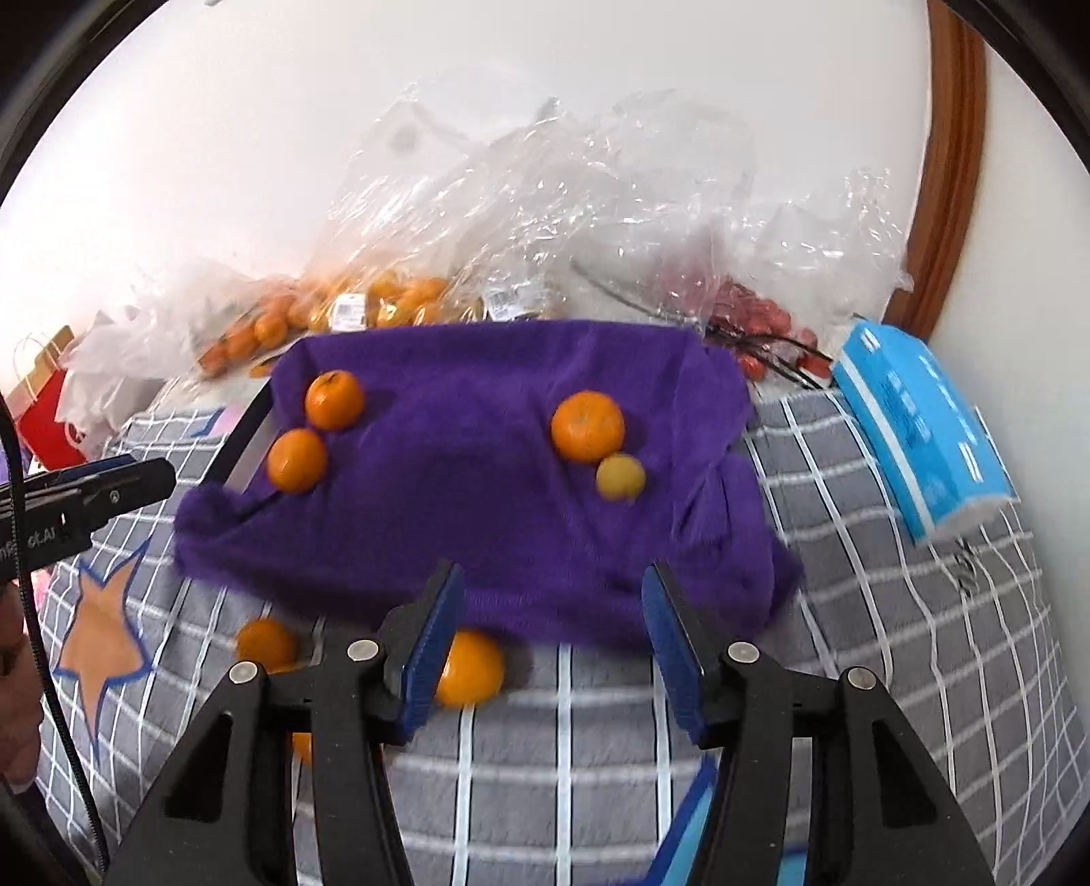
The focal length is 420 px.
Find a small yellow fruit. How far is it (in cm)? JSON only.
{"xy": [620, 477], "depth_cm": 21.6}
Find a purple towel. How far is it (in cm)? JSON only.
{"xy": [477, 491], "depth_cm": 23.4}
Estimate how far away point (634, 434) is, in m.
0.257
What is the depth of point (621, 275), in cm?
28.4
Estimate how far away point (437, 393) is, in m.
0.291
